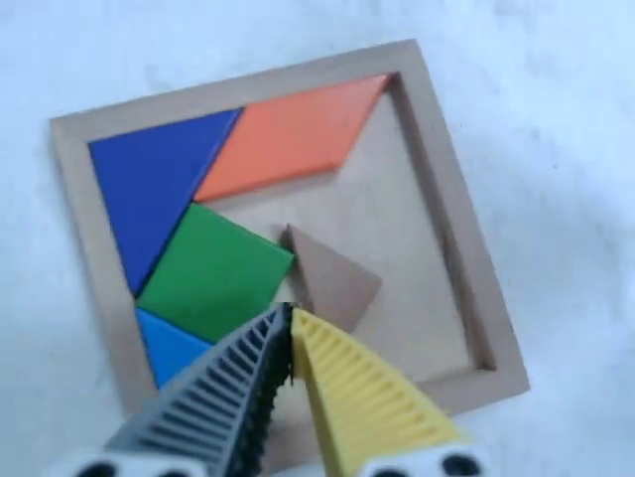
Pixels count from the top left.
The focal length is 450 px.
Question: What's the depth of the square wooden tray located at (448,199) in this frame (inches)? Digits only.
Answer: 6.0

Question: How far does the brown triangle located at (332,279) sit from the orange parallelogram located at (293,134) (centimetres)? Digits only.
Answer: 4.9

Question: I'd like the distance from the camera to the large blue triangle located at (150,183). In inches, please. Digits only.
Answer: 5.5

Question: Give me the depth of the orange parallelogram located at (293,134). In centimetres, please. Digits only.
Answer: 14.5

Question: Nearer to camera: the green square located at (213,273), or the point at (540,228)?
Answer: green square located at (213,273)

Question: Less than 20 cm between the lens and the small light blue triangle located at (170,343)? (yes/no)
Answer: yes

